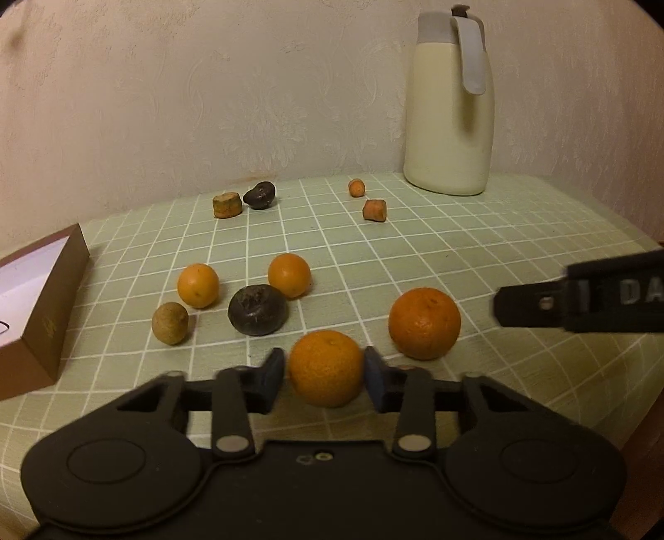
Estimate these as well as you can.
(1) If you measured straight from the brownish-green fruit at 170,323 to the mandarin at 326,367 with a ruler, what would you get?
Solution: approximately 11.3cm
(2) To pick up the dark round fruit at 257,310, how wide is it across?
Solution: approximately 4.0cm
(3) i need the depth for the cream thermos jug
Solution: approximately 32.9cm
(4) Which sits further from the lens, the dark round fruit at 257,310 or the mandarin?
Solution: the dark round fruit
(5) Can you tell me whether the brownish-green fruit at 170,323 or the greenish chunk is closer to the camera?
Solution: the brownish-green fruit
